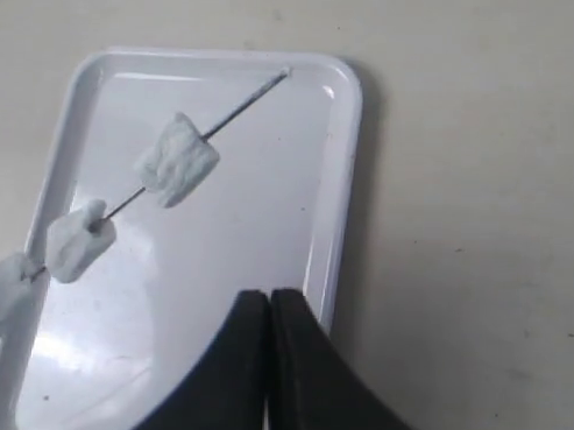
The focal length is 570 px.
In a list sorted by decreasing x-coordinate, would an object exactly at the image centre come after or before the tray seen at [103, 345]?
before

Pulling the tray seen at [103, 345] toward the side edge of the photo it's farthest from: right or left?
right

